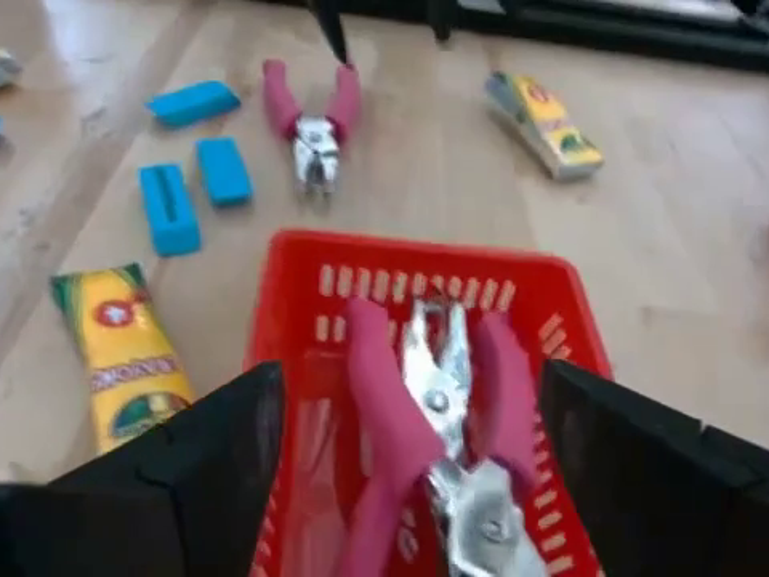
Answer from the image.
the blue blocks seen at (226,172) left-right offset from the fingertips (cm; count left as positive) = 8
lens-to-blue blocks seen at (226,172) distance (cm) = 28
